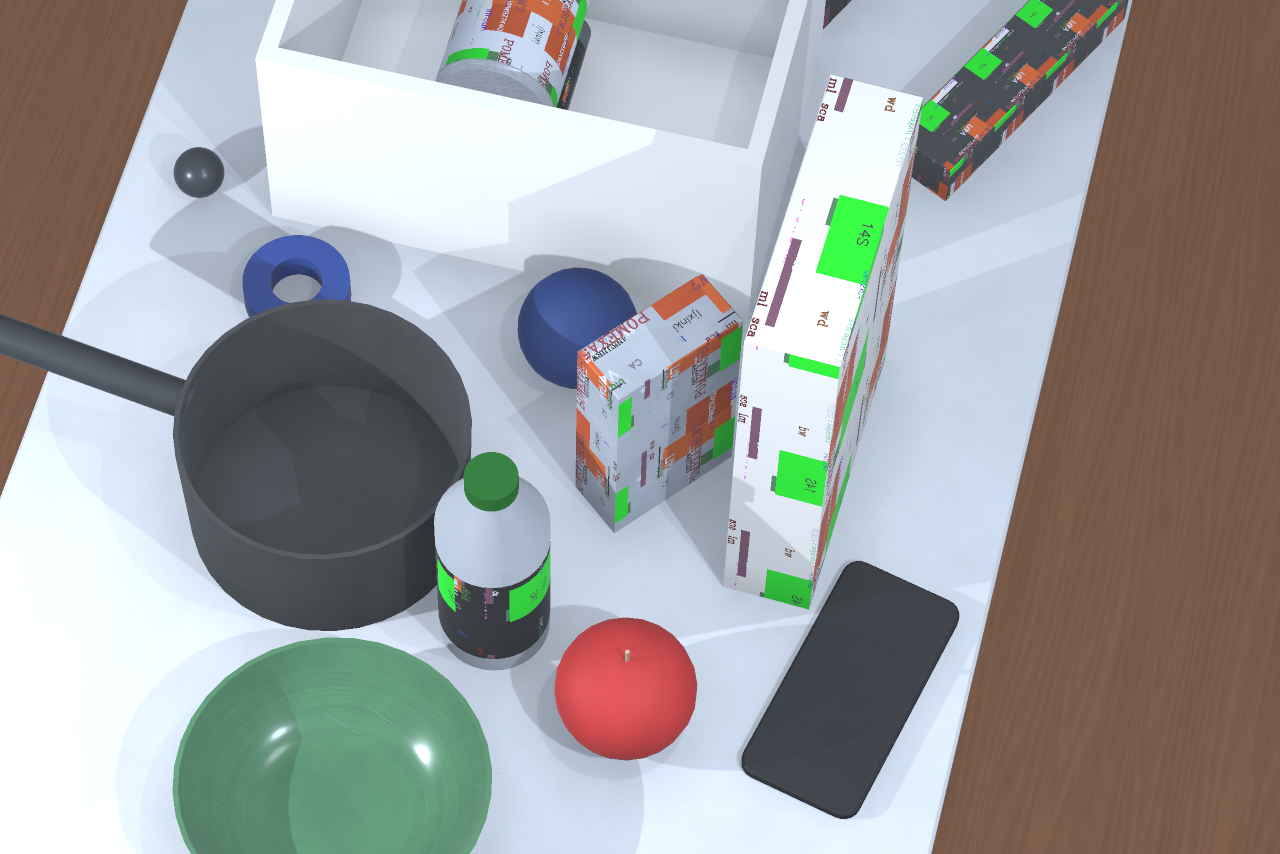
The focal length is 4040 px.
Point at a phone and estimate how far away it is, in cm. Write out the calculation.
Pixel: (850, 690)
Endpoints: (794, 659), (906, 718)
Span in pixels = sqrt((906 - 794)**2 + (718 - 659)**2) = 127 px
True span ~ 7.3 cm
Distance = focal length * true span / span in pixels = 4040 * 7.3 / 127 = 232.2 cm
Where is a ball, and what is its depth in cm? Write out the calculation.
Pixel: (569, 320)
Endpoints: (531, 366), (605, 274)
Span in pixels = sqrt((605 - 531)**2 + (366 - 274)**2) = 118 px
True span ~ 7.0 cm
Distance = focal length * true span / span in pixels = 4040 * 7.0 / 118 = 239.7 cm
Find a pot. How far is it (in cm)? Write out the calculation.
Pixel: (301, 453)
Endpoints: (233, 327), (245, 607)
Span in pixels = sqrt((245 - 233)**2 + (607 - 327)**2) = 280 px
True span ~ 16.2 cm
Distance = focal length * true span / span in pixels = 4040 * 16.2 / 280 = 233.7 cm
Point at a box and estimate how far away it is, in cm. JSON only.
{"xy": [819, 339], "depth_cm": 211.9}
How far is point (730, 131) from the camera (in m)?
2.516
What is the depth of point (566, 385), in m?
2.396
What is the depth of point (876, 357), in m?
2.364
